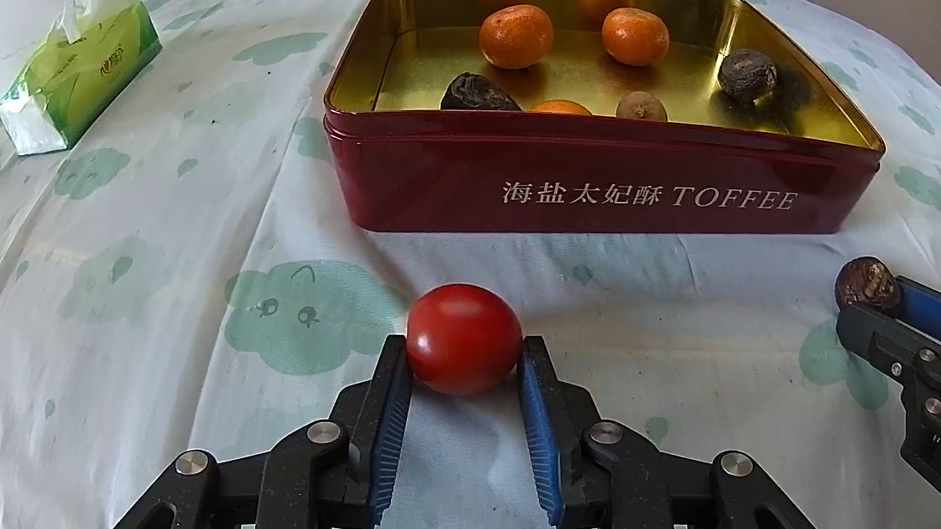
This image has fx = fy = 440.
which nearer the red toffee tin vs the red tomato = The red tomato.
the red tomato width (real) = 31 millimetres.
